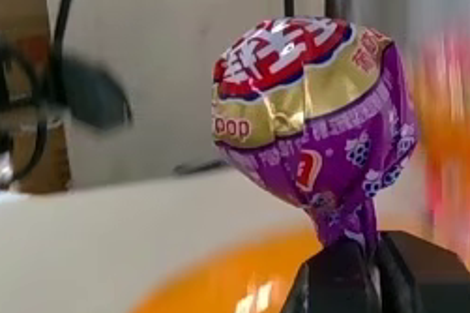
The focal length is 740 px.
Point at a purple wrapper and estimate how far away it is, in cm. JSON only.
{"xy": [315, 111], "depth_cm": 9.7}
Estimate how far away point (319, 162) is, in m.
0.10
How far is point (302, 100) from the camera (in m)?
0.10
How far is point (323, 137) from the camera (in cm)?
9.8
